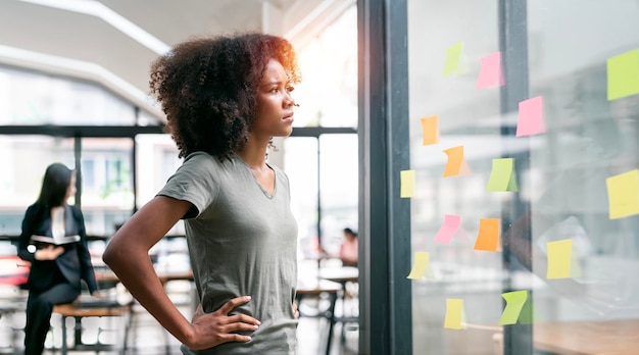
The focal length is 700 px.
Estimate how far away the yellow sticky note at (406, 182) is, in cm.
232.2
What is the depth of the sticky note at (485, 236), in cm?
180.0
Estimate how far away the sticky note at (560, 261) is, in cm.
147.2
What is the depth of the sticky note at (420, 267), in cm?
225.0
